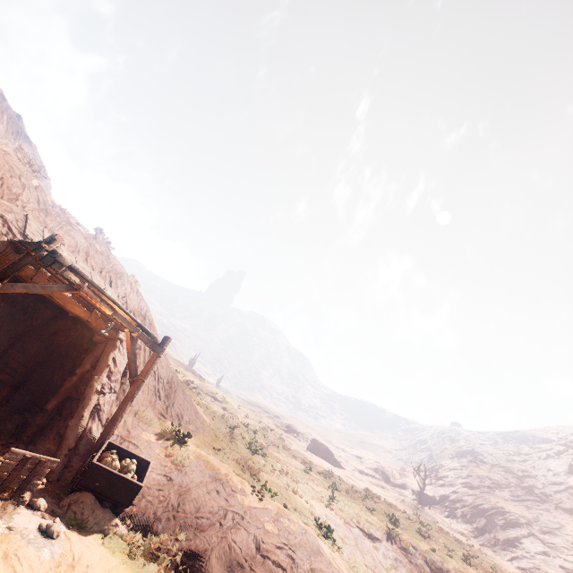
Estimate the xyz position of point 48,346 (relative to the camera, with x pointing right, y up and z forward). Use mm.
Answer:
(-8777, -2231, 10578)

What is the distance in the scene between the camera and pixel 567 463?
57.2 meters

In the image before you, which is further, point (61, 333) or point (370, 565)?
point (370, 565)

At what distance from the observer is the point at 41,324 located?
12.0m

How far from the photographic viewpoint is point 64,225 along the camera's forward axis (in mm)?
11797

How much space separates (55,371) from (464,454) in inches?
3131

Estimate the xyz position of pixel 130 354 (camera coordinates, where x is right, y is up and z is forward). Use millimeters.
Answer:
(-5019, -2171, 9203)

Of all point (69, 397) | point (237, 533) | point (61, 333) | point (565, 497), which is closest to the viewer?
point (237, 533)

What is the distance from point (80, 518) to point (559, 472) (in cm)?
8111

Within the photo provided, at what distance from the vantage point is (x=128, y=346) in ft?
30.1

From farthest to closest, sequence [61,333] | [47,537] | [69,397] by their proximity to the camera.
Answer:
1. [61,333]
2. [69,397]
3. [47,537]

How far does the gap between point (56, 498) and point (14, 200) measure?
914cm

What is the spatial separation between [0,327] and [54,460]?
1189 cm

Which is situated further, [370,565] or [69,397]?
[370,565]

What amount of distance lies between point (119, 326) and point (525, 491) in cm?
6975

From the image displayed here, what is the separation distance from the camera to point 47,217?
1103 centimetres

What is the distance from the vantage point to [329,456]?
48656mm

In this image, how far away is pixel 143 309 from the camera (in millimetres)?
14359

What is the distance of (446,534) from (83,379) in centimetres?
3909

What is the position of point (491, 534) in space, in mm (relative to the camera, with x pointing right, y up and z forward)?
(26867, -32510, 37625)

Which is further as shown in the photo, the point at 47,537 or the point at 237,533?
the point at 237,533

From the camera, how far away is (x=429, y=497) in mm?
49250

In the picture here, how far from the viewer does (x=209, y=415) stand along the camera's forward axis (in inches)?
725
